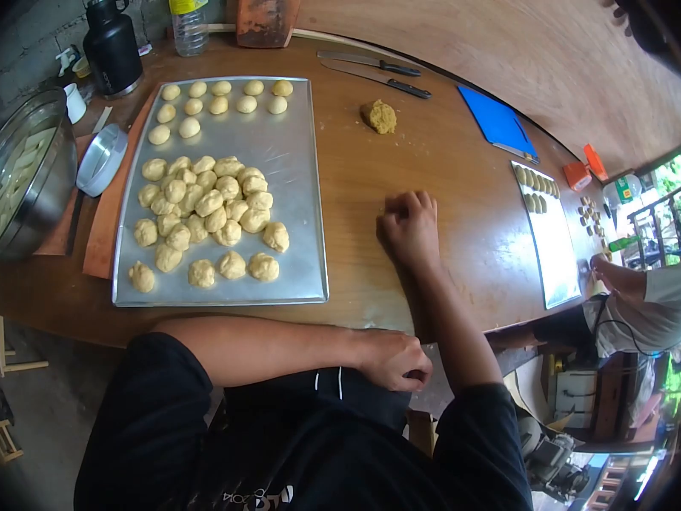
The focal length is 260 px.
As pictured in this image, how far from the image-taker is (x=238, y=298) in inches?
13.02

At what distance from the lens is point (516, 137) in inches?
28.54

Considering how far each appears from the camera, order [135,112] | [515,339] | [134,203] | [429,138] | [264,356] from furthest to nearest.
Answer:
1. [515,339]
2. [429,138]
3. [135,112]
4. [134,203]
5. [264,356]

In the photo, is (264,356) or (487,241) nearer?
(264,356)

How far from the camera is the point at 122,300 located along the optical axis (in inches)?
10.72

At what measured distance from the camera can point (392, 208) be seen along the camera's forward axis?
453 mm

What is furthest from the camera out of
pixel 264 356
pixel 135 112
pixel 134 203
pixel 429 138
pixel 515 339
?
pixel 515 339

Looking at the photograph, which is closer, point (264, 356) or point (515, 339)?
point (264, 356)

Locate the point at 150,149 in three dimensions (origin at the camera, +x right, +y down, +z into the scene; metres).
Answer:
(-0.327, -0.185, 0.338)

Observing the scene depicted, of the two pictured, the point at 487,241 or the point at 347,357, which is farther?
the point at 487,241

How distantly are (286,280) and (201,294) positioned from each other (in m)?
0.121

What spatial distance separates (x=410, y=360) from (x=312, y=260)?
19.6 centimetres

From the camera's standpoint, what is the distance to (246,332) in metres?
0.284

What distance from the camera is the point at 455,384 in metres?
0.353

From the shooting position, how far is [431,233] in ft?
1.320

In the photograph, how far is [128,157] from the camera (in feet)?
1.059

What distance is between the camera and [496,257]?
529 mm

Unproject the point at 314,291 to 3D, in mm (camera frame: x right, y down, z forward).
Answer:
(-36, 50, 364)

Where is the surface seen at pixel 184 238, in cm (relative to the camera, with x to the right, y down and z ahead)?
(-20.7, -2.3, 30.5)

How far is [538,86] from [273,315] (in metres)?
1.111

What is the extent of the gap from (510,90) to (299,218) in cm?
93.5

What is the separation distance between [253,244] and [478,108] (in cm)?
81.5

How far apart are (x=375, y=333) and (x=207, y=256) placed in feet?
0.858
